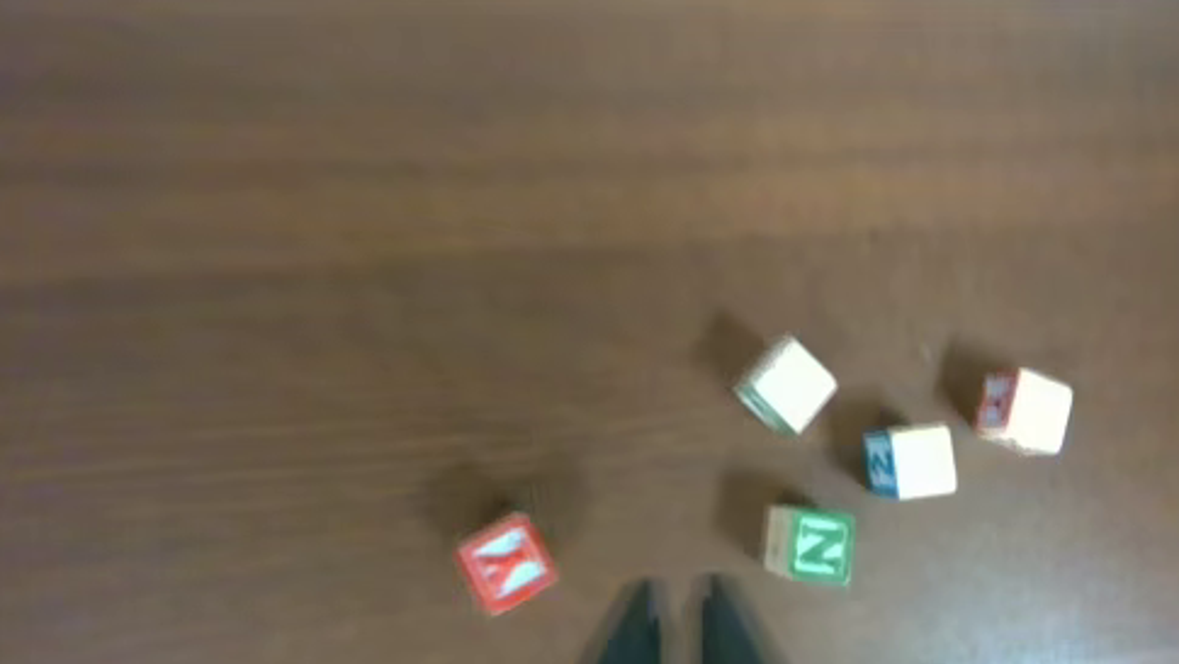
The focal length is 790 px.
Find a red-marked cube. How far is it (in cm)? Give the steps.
Location: (504, 560)
Edges: (469, 583), (542, 545)
Apparent span = √((542 − 469)² + (583 − 545)²) = 82 px
True span ≈ 3.2 cm
Depth = focal length × true span ÷ apparent span = 790 × 3.2 ÷ 82 = 30.8 cm
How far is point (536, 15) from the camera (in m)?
0.396
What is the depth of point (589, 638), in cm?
35.3
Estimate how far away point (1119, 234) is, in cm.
45.8
